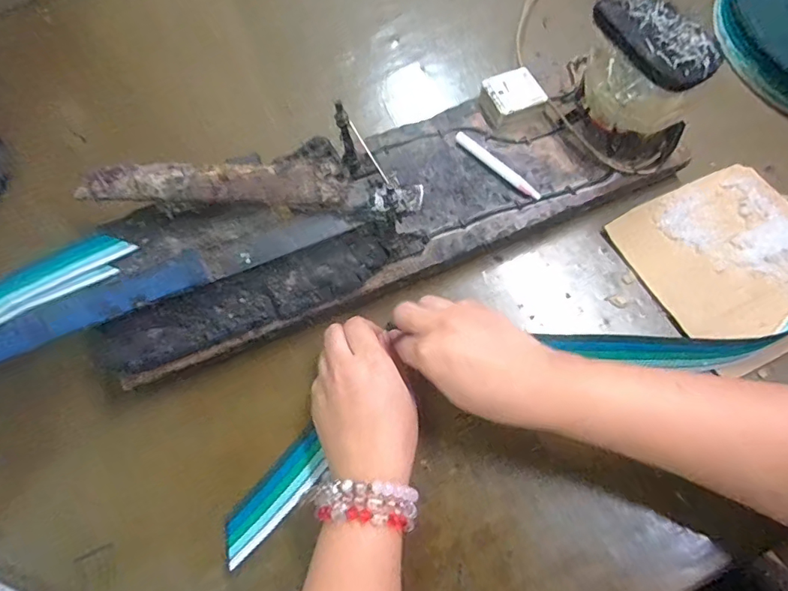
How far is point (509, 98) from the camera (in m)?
0.44
